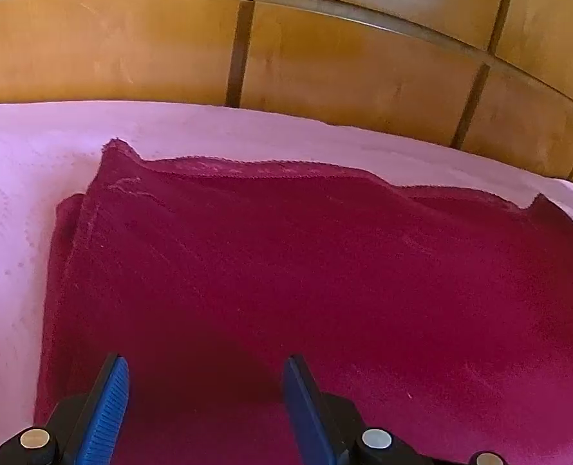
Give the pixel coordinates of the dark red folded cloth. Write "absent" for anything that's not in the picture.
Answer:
(336, 288)
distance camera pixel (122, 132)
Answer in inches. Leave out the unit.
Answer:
14.3
